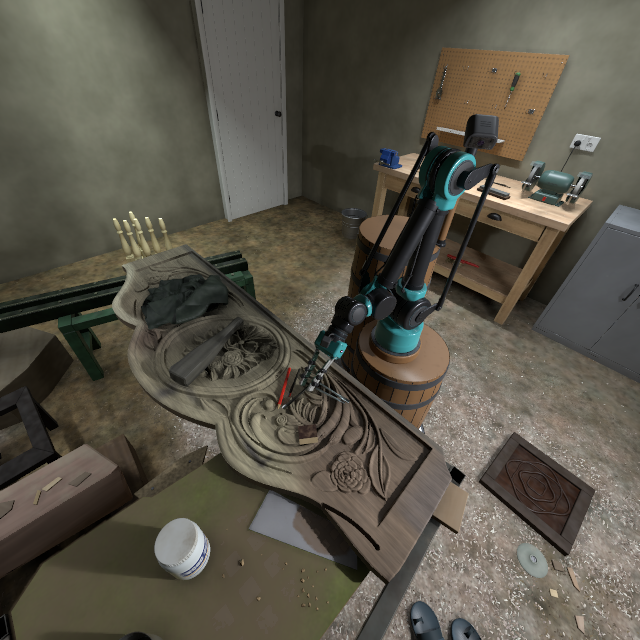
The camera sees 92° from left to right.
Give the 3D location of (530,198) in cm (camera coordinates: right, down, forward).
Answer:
(147.4, -85.1, 216.7)

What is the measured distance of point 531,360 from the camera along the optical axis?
2220 millimetres

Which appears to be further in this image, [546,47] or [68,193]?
[68,193]

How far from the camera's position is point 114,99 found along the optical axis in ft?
8.113

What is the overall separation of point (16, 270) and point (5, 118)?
3.729 ft

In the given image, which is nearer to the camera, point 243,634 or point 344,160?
point 243,634

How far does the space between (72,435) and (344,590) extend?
1.696 metres

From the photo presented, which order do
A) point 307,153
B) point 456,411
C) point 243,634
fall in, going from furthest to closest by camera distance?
1. point 307,153
2. point 456,411
3. point 243,634

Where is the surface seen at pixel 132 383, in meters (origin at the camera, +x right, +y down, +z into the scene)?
(-1.155, 0.391, 1.906)

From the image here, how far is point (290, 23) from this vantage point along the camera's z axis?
3110 millimetres

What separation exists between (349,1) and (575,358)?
3568 mm

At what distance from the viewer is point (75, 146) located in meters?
2.452

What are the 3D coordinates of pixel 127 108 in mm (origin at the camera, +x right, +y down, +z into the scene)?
(-1591, -1748, 2557)

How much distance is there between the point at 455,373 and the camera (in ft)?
6.872

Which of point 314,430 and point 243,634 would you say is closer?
point 243,634

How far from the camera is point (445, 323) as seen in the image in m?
2.474

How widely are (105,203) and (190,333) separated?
8.091 feet

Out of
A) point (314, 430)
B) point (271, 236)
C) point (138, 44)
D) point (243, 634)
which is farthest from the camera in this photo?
point (271, 236)

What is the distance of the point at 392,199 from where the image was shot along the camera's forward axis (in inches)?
132.18

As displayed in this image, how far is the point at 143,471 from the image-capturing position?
1505mm

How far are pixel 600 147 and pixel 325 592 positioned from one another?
2900mm

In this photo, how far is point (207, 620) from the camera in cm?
59.7

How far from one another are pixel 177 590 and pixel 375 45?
12.469 feet
